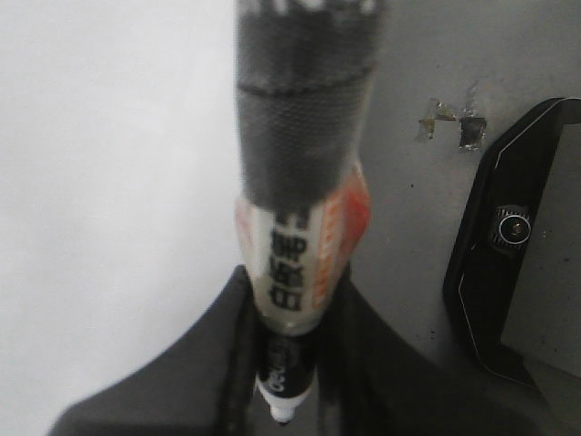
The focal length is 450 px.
[INFO] farther target (the spot at pixel (218,207), the spot at pixel (520,116)): spot at pixel (520,116)
[INFO] camera depth of the spot at pixel (446,234) (metres): 0.941
[INFO] the spot at pixel (194,336) vs the spot at pixel (216,228) farther: spot at pixel (216,228)
[INFO] 3D dist the spot at pixel (218,207) to the spot at pixel (520,116) (metres): 0.850
[INFO] foreground pick, the spot at pixel (11,201) vs the spot at pixel (543,57): spot at pixel (11,201)
[INFO] est. distance the spot at pixel (194,336) to the spot at pixel (543,57) (metres): 1.098
